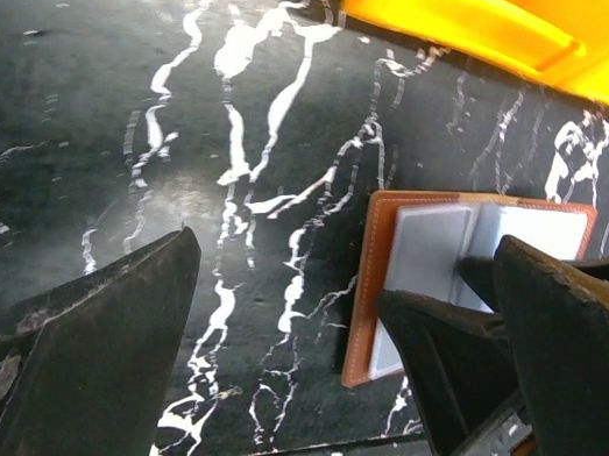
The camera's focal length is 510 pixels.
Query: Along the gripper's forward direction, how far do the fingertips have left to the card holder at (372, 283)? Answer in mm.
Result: ~41 millimetres.
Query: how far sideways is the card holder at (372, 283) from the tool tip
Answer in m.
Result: 0.014 metres right.
